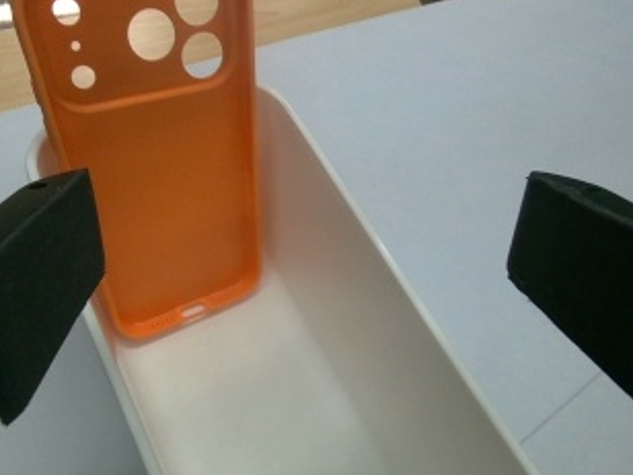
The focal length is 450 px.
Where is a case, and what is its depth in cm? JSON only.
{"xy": [151, 177], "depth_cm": 17.5}
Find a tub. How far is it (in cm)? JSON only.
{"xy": [377, 260], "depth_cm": 15.5}
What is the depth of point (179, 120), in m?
0.169
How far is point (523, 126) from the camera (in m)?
0.341
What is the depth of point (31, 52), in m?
0.128
